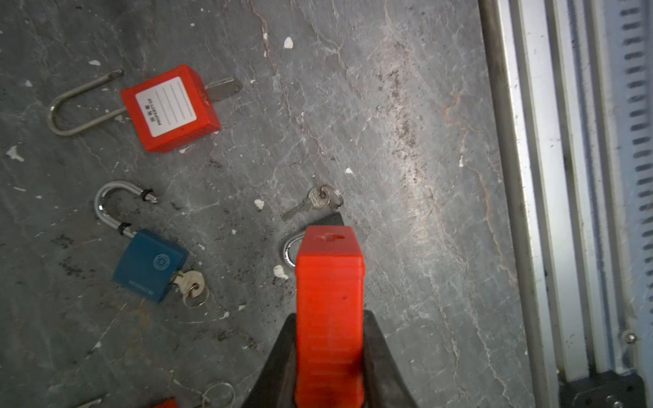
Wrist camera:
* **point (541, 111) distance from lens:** 0.193 metres
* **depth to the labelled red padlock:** 0.156 metres
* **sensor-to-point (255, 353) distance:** 0.199 metres
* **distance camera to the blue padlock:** 0.172 metres
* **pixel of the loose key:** (312, 203)
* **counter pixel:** (398, 133)
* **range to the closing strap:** No closing strap in view
